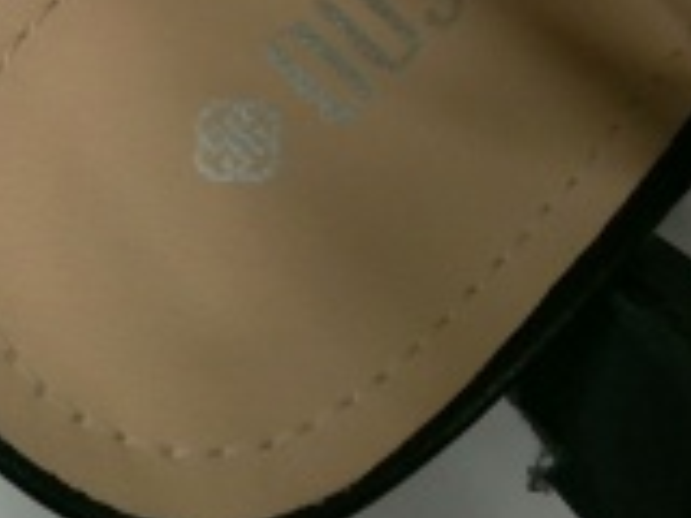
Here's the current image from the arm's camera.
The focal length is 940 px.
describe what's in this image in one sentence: A blurry close-up of a tan shoe insole with stitching along its edge, a worn silvery logo and partial lettering, black trim, and a dark piece at the lower right against a grey background.
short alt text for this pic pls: Close-up of tan insole with black edging
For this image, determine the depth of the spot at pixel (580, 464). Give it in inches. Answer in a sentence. The spot at pixel (580, 464) has a depth from the camera of 3.6in.
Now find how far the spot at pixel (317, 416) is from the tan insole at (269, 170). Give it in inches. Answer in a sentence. The tan insole at (269, 170) and the spot at pixel (317, 416) sit about 0.7in from each other.
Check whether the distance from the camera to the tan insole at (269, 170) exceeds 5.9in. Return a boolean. False
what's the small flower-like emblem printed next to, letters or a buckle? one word Letters
